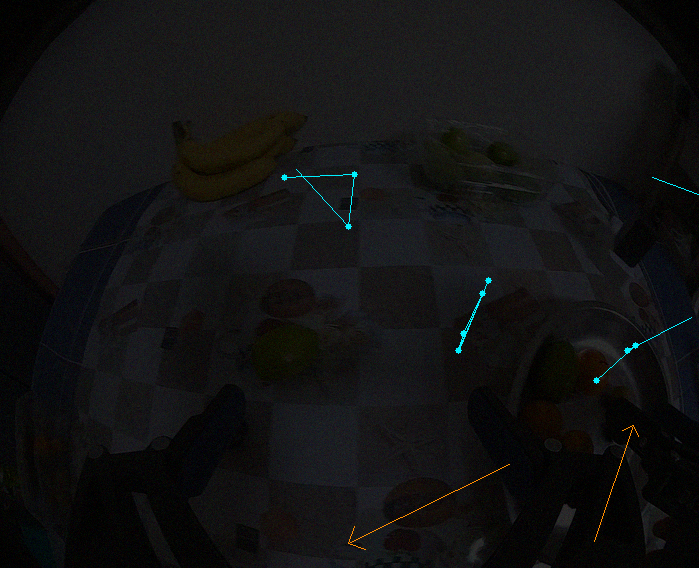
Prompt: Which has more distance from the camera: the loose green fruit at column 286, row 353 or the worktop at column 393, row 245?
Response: The worktop

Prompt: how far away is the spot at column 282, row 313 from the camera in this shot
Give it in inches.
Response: 8.9 inches

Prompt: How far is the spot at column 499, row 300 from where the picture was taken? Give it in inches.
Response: 8.4 inches

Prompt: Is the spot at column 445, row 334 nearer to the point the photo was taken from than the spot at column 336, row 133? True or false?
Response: True

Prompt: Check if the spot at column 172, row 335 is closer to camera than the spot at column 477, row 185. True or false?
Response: True

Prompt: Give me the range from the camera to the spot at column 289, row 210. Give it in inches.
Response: 11.4 inches

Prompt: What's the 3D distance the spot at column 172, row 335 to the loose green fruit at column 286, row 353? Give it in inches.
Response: 5.7 inches

